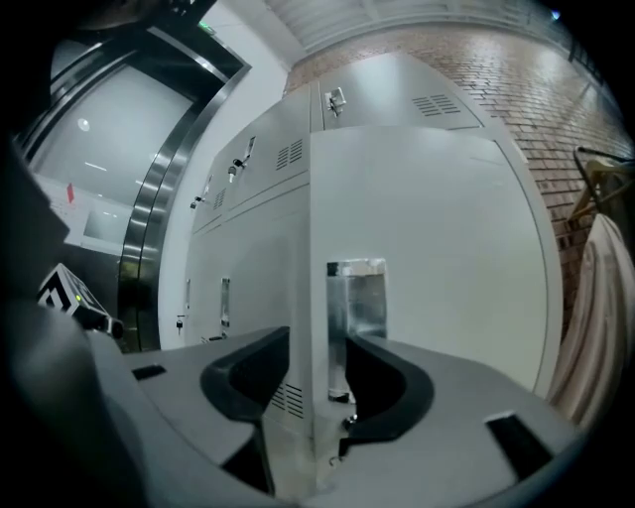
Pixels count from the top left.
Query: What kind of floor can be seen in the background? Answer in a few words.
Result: A reddish-brown brick-patterned floor
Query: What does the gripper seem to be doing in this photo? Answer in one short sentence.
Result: It seems to be opening or closing a locker door.
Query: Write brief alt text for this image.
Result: Gripper at a grey metal locker door
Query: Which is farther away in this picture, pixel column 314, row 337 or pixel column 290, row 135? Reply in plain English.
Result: Comparing pixel column 314, row 337 with pixel column 290, row 135, the object at greater depth is pixel column 290, row 135.
